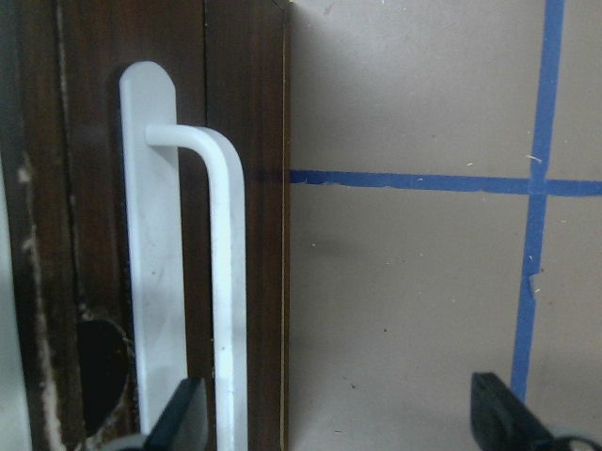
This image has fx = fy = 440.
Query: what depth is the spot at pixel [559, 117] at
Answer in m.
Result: I'd say 0.253 m.
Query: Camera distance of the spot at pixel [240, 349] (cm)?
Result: The spot at pixel [240, 349] sits about 15.8 cm away.
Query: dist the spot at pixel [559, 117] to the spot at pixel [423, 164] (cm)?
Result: Close to 8.0 cm.
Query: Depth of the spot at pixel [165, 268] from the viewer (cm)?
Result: Approximately 16.1 cm.
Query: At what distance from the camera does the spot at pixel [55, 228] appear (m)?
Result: It's about 0.121 m away.
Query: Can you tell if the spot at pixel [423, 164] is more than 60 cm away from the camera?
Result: nope
